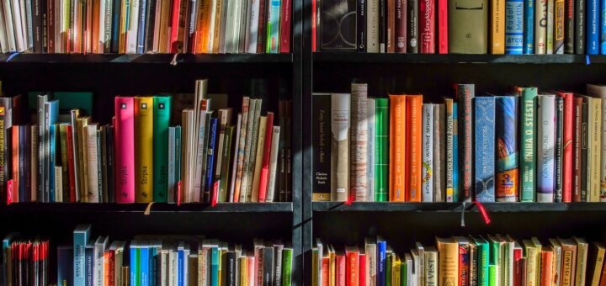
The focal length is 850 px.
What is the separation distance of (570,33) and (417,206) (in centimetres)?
63

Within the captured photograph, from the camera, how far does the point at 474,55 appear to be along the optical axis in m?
2.27

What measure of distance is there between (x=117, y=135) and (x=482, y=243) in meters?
1.06

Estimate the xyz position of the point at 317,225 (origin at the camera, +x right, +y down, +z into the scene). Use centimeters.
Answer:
(5, 25, 259)

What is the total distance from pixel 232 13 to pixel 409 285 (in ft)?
2.95

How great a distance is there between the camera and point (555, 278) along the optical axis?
7.88 ft

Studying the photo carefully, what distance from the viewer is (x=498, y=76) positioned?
2.55m

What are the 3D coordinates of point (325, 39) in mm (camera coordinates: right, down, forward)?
(59, -276, 2248)

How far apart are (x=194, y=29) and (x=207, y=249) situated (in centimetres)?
61

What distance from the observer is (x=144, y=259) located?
2369 millimetres

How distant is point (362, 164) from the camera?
230 cm

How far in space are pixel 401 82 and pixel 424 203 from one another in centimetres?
43

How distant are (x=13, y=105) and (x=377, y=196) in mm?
1023

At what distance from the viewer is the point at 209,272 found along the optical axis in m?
2.36

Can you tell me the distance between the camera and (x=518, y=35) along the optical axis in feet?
7.49

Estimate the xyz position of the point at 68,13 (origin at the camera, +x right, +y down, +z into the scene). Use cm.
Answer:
(-62, -34, 224)

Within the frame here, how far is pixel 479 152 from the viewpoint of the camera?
2301mm

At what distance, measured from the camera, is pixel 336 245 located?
2600mm
